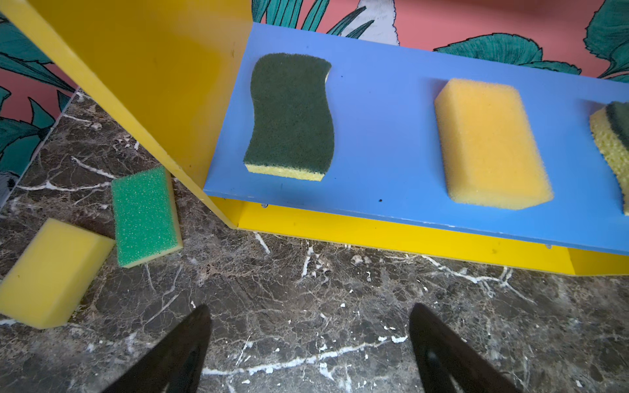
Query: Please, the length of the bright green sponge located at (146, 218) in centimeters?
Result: About 11.6 centimeters
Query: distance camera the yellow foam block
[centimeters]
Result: About 25.3 centimeters
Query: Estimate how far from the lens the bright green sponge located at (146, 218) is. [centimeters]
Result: About 29.2 centimeters
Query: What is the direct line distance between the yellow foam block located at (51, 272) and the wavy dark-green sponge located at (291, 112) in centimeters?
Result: About 32.5 centimeters
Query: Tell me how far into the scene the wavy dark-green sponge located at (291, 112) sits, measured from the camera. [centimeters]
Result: About 18.9 centimeters
